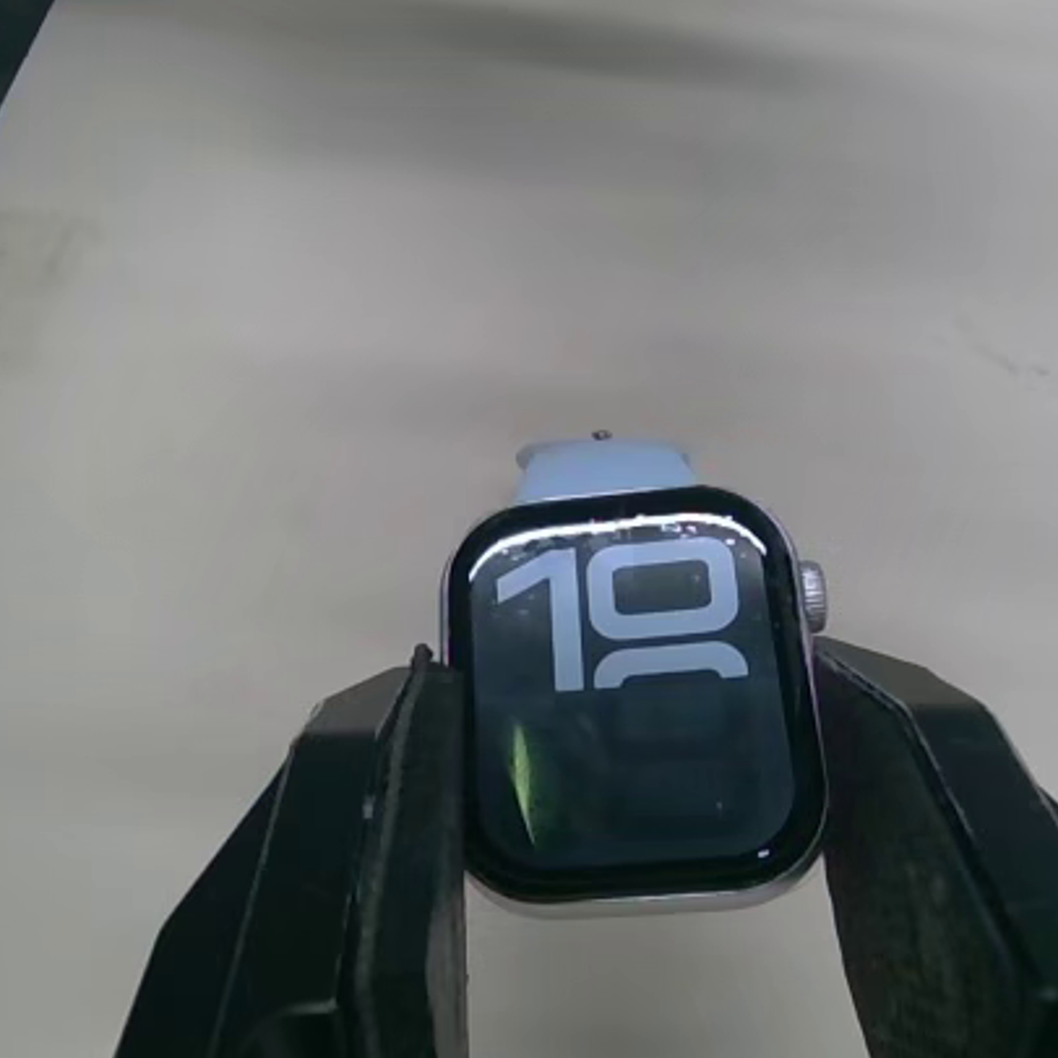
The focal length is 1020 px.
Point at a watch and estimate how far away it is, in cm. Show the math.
Position in the image: (631, 616)
Edge pixels: (457, 669), (809, 669)
Apparent size = 809 − 457 = 352 px
True size ≈ 3.2 cm
Distance from the camera = focal length × true size ÷ apparent size = 1020 × 3.2 ÷ 352 = 9.3 cm
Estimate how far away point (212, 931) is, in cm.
6.2
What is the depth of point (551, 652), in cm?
9.5
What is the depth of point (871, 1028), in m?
0.084
